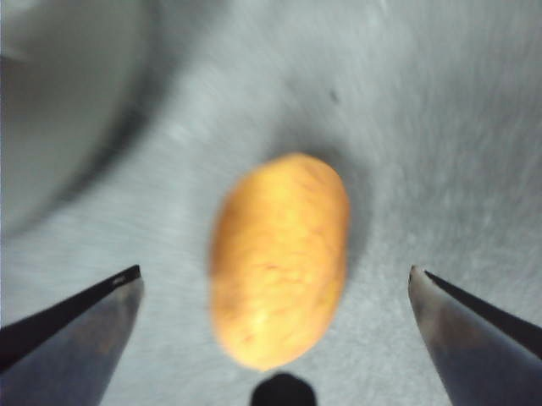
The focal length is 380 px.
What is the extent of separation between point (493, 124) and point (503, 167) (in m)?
0.023

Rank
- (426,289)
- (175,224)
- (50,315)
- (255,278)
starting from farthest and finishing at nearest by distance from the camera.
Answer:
(175,224), (255,278), (426,289), (50,315)

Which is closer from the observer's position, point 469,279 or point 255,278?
point 255,278

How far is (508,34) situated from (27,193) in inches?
10.01

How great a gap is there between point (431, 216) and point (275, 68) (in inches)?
4.57

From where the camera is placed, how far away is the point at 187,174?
0.705ft

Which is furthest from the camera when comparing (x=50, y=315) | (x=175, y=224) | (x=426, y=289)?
(x=175, y=224)

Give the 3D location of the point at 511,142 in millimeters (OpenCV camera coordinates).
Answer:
(119, -30, 196)

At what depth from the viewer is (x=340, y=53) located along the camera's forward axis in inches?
8.26

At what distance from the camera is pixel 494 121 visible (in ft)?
0.647

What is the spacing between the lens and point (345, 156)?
0.672 ft

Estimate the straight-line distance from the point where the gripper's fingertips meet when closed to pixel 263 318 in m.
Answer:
0.021

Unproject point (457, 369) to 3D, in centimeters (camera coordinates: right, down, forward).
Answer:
(4.9, 4.6, 10.5)

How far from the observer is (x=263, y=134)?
8.31 inches

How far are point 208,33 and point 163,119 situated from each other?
5.6 cm

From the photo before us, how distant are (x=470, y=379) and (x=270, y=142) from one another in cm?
14.6

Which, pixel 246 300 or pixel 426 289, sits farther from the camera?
pixel 246 300

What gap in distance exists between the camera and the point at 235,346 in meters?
0.151

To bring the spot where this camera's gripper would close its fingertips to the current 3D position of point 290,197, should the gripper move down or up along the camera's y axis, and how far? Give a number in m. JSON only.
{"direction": "up", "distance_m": 0.028}

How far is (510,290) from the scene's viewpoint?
0.191 meters

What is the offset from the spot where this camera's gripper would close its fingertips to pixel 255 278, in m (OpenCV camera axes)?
(-0.008, 0.003, 0.011)

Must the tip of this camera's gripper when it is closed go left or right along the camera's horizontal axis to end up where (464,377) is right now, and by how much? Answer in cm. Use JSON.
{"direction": "right", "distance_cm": 5.0}

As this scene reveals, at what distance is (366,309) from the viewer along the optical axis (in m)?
0.198

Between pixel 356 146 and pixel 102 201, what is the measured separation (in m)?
0.147

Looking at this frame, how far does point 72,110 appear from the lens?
0.608 ft

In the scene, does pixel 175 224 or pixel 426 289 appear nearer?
pixel 426 289

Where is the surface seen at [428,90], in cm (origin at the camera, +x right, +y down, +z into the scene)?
(8.0, -5.9, 20.2)
